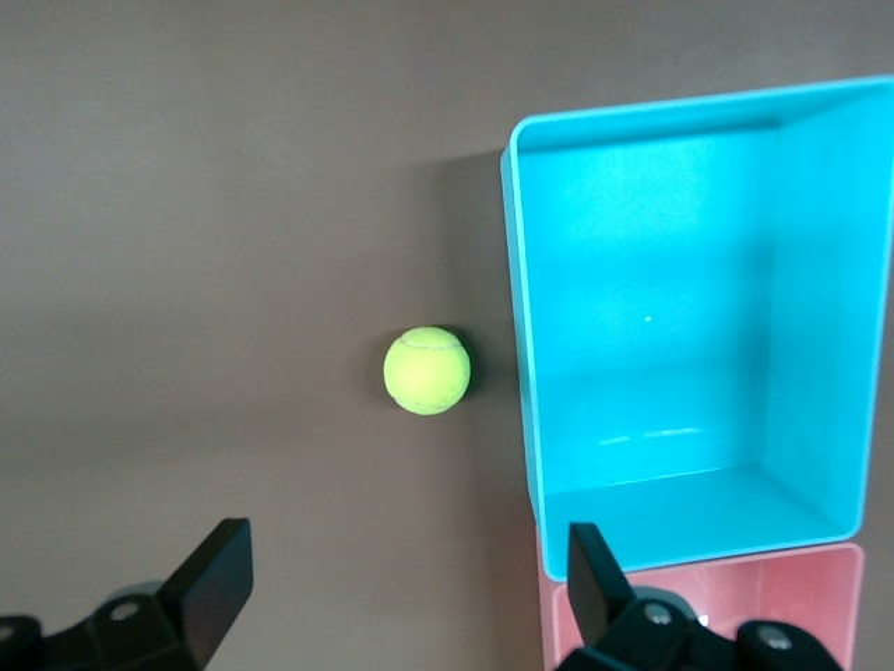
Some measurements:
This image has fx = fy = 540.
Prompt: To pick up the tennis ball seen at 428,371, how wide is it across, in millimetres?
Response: 65mm

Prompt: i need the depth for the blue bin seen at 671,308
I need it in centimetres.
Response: 44.7cm

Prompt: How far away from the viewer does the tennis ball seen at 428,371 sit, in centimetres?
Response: 38.8cm

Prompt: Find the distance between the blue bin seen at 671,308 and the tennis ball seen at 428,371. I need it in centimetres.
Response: 21.3cm

